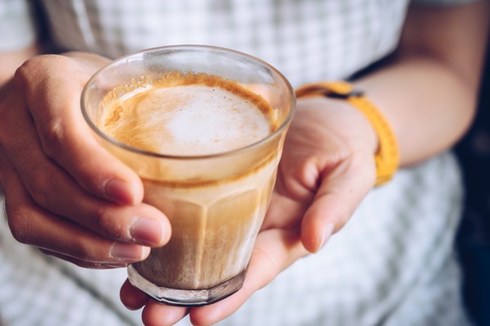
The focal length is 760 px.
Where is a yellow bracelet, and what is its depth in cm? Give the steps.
Pixel: (373, 116)
Edges: (327, 82), (398, 165)
Span in the image = √((398 - 327)² + (165 - 82)²) = 109 px
Physical span ≈ 5.4 cm
Depth = focal length × physical span / span in the image = 760 × 5.4 / 109 = 37.7 cm
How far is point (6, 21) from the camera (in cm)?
42.8
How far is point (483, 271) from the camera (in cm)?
42.7
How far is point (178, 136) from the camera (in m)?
0.28
